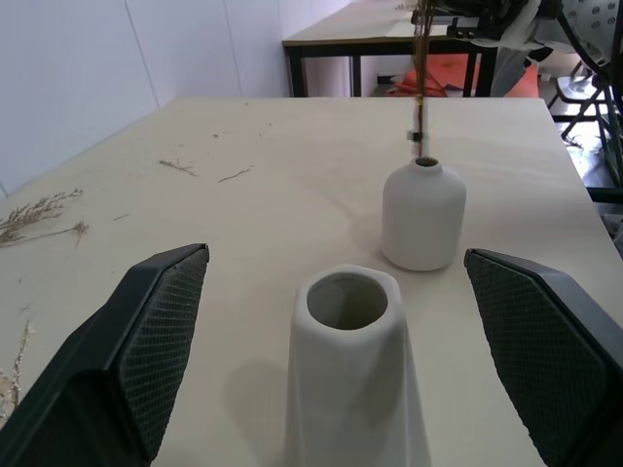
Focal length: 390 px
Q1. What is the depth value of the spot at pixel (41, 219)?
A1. 448 millimetres

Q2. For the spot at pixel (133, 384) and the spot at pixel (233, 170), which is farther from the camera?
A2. The spot at pixel (233, 170)

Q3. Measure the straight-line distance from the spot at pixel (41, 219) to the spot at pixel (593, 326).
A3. 531 millimetres

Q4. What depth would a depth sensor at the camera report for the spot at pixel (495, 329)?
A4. 88 millimetres

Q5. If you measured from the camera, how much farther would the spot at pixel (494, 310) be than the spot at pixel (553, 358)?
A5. 22 millimetres

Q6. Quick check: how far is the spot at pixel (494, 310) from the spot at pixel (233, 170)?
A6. 465 millimetres

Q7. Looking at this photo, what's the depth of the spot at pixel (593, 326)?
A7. 63 millimetres

